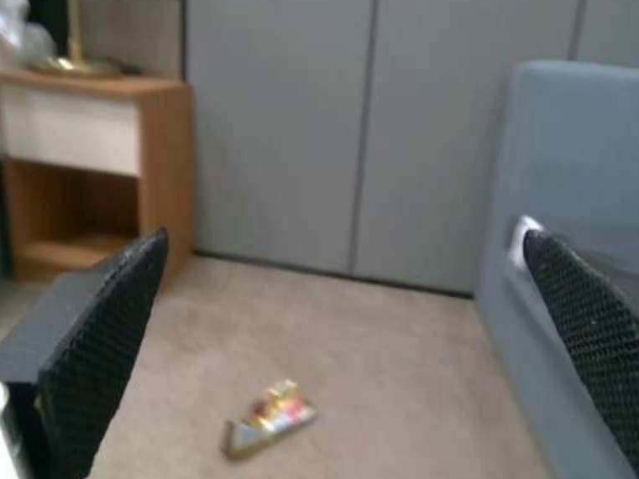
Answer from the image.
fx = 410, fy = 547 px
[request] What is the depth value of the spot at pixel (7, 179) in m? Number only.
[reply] 1.003
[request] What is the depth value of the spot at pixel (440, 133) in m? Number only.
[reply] 1.140
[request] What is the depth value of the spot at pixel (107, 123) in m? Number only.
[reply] 0.944
